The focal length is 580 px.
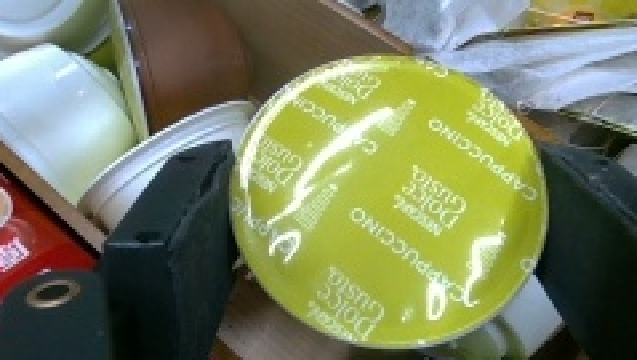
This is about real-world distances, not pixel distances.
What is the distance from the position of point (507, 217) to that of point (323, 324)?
30 millimetres

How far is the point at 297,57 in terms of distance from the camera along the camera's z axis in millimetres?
151

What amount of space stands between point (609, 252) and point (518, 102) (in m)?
0.058

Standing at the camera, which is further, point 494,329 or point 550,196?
point 494,329

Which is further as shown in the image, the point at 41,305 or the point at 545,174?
the point at 545,174

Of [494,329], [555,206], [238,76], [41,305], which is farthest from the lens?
[238,76]

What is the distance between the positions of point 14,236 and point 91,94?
57 millimetres

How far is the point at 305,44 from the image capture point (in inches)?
5.71

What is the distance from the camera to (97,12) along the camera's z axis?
0.504ft

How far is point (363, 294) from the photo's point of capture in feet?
0.258

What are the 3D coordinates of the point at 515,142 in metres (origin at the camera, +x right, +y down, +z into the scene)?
(0.030, -0.006, 0.088)

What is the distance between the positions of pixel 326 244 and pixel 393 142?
0.019 metres

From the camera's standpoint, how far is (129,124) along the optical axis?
0.497ft

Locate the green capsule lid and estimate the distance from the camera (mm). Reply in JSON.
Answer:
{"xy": [390, 198], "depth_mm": 84}

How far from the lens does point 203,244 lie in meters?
0.076

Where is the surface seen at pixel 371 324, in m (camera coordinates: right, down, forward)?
(0.007, 0.019, 0.078)

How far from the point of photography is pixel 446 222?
8.2 centimetres

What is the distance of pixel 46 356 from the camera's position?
0.183 feet
